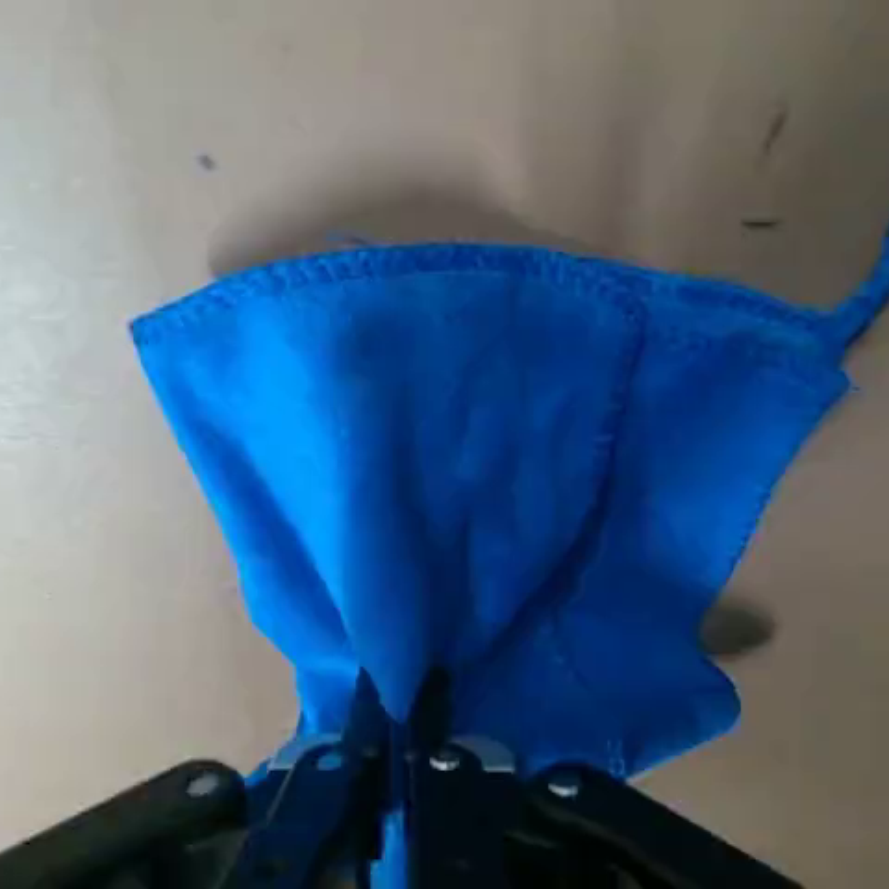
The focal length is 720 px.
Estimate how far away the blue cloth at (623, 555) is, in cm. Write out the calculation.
Actual span ≈ 11.4 cm
Edges: (560, 254), (666, 755)
Span in the image = √((666 − 560)² + (755 − 254)²) = 512 px
Depth = focal length × actual span / span in the image = 720 × 11.4 / 512 = 16.0 cm
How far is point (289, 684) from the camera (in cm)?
23.7
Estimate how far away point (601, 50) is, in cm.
13.9
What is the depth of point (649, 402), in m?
0.156
